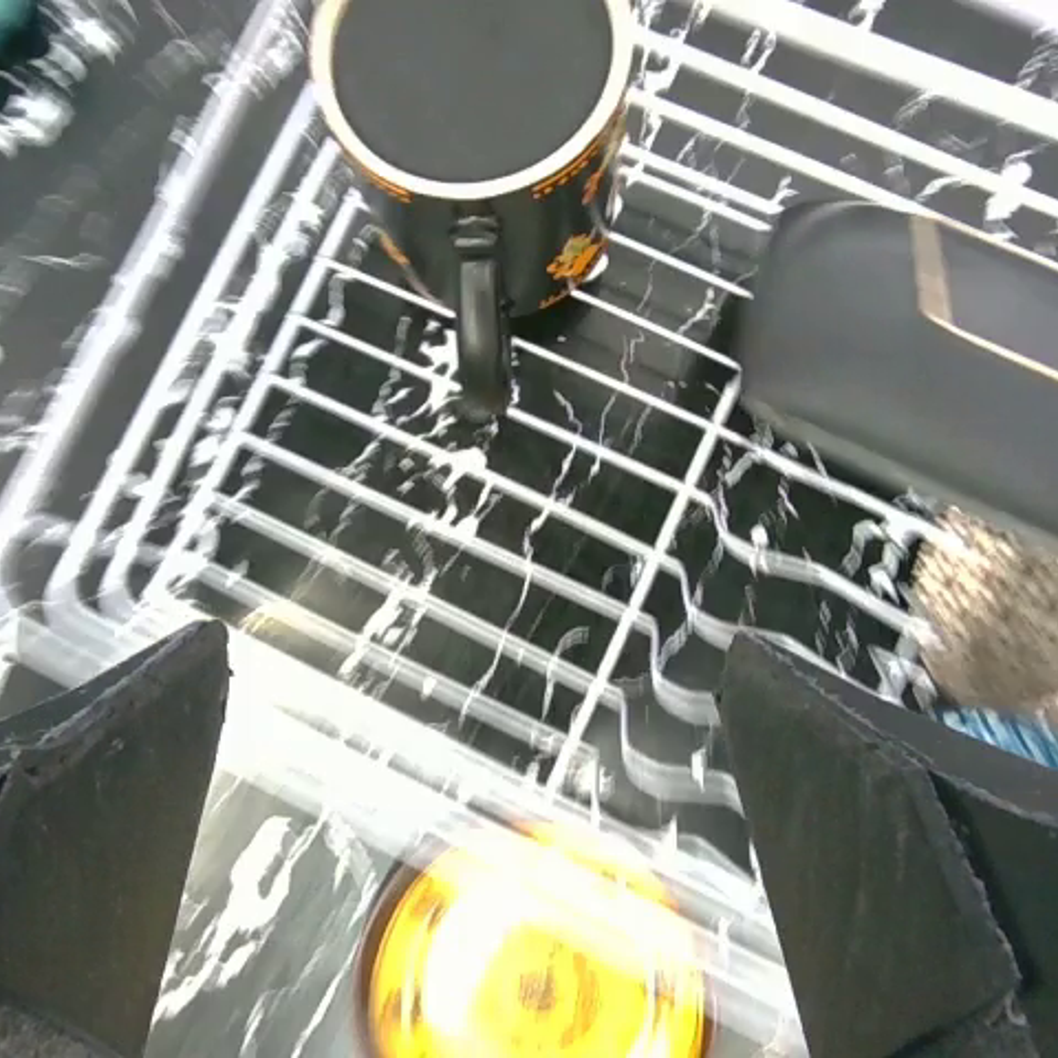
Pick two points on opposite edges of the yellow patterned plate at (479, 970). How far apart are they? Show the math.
Actual size ≈ 13.4 cm
Edge pixels: (366, 944), (682, 944)
Size in the image = 682 − 366 = 316 px
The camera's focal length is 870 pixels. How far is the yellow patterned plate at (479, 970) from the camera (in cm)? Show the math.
Depth = focal length × actual size / size in the image = 870 × 13.4 / 316 = 36.9 cm
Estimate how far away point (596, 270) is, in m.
0.40
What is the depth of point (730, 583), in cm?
38.2
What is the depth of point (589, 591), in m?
0.39
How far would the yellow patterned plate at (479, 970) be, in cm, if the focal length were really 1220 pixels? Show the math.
Depth = focal length × actual size / size in the image = 1220 × 13.4 / 316 = 51.7 cm
